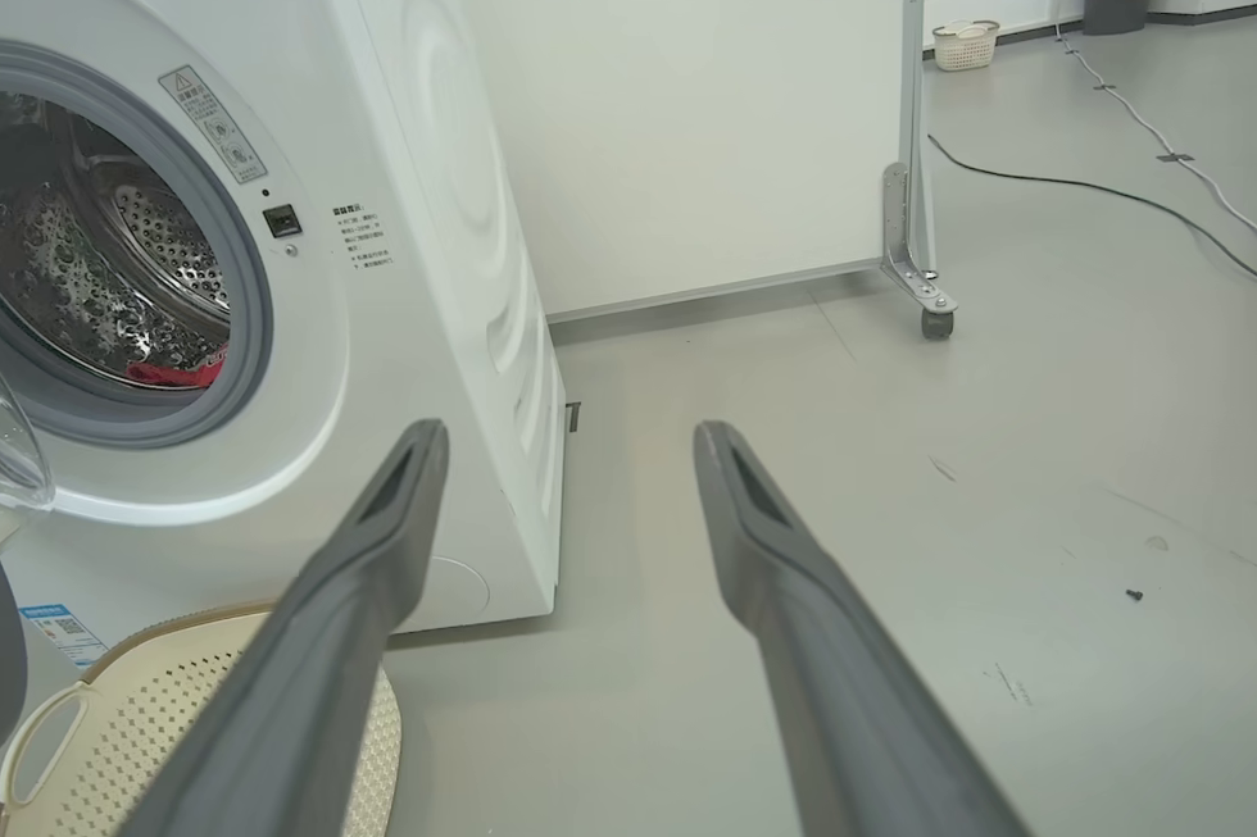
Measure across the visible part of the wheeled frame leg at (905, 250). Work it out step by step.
Physical size ≈ 25.6 cm
Edges: (882, 185), (938, 338)
Size in pixels = √((938 − 882)² + (338 − 185)²) = 163 px
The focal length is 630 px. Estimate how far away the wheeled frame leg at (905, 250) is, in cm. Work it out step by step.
Depth = focal length × physical size / size in pixels = 630 × 25.6 / 163 = 98.9 cm
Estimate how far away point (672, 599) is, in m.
0.672
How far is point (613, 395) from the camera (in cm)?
102.7
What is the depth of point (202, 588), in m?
0.641
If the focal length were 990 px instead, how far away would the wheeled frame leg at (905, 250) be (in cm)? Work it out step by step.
Depth = focal length × physical size / size in pixels = 990 × 25.6 / 163 = 155.5 cm
